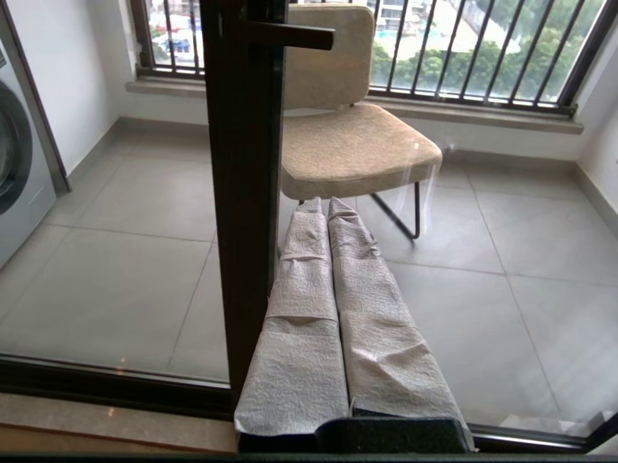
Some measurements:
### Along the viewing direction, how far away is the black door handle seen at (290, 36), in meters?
Around 0.416 m.

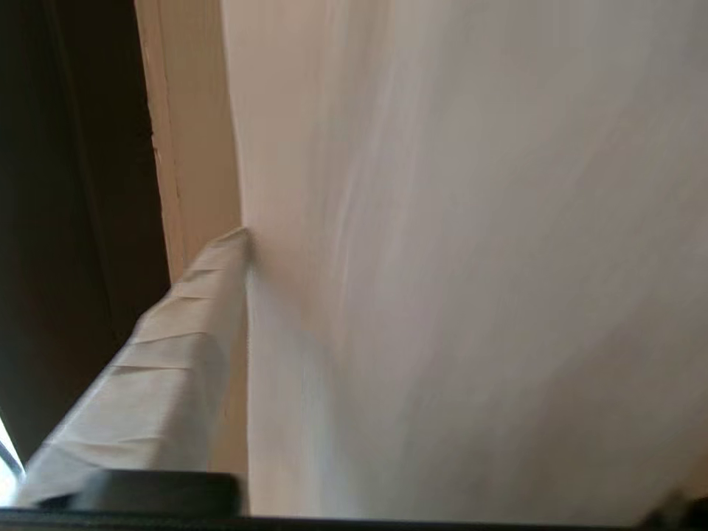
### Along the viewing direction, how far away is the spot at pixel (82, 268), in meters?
Around 0.310 m.

